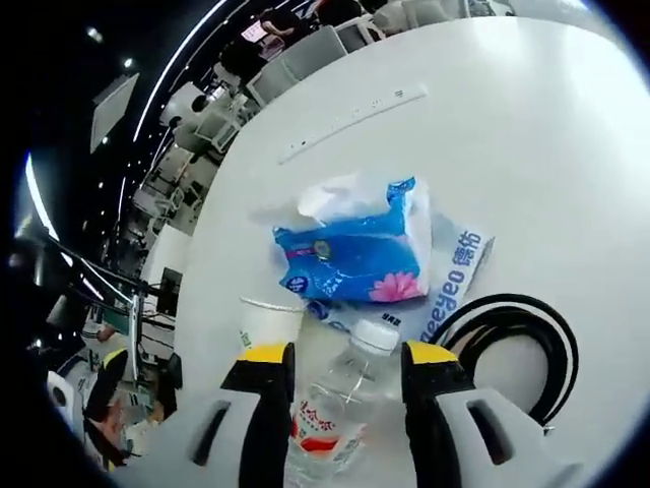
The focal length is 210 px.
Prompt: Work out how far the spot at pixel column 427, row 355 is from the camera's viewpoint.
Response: 84 millimeters

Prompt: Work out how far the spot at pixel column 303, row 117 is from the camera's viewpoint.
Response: 467 millimeters

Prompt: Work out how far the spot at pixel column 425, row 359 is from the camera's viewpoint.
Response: 82 millimeters

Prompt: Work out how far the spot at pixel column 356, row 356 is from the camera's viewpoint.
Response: 177 millimeters

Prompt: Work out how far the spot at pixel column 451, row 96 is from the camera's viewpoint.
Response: 235 millimeters

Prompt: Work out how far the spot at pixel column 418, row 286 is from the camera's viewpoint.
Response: 140 millimeters

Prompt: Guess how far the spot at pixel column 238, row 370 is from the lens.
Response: 72 millimeters

